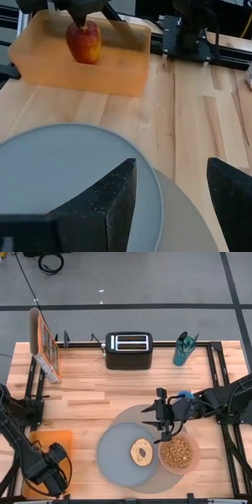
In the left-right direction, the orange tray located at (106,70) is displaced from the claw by 9.7 centimeters to the left.
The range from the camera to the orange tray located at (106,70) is 41.7 centimeters.
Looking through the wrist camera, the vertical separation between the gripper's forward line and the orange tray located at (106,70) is 0.7 centimeters up.
